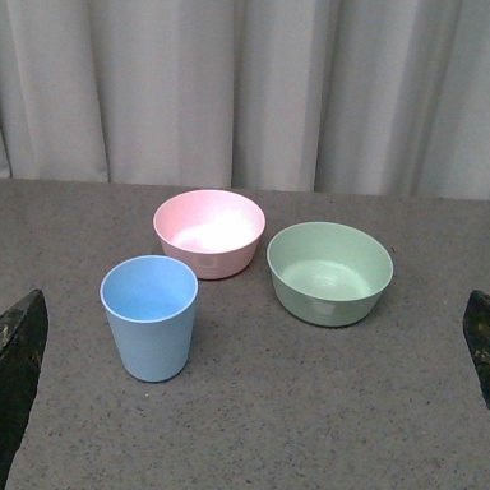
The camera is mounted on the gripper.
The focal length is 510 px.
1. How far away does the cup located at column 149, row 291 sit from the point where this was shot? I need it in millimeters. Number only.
450
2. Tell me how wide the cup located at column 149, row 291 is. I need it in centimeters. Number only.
6.5
